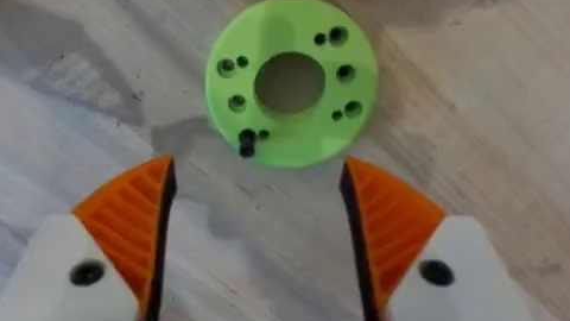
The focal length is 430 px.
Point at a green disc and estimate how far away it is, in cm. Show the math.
Position in the image: (299, 25)
Opposite edges: (206, 82), (378, 82)
Apparent size = 378 - 206 = 172 px
True size ≈ 8.8 cm
Distance = focal length × true size / apparent size = 430 × 8.8 / 172 = 22.0 cm
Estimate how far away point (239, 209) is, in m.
0.273
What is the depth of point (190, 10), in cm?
22.8
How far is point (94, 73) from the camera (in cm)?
24.2
